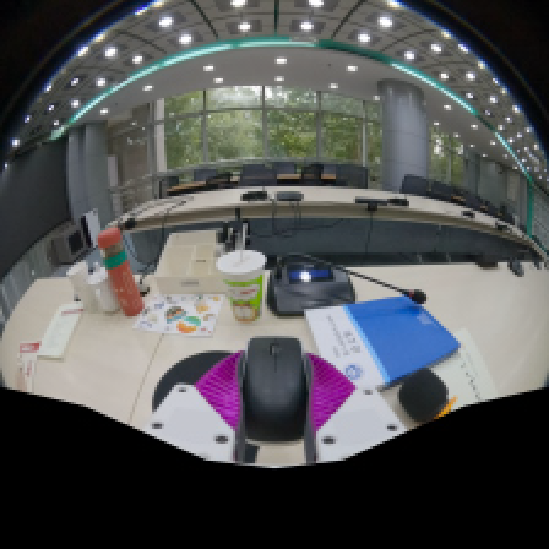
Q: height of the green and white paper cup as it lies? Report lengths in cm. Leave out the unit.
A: 13.7
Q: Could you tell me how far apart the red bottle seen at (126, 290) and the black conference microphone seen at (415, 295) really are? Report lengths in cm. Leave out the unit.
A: 67.0
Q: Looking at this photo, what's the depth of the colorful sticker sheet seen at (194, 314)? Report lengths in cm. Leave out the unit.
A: 46.8
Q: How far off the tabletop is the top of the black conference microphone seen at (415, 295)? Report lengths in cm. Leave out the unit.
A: 6.9
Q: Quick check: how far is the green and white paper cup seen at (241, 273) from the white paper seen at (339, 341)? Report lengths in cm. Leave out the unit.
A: 21.1
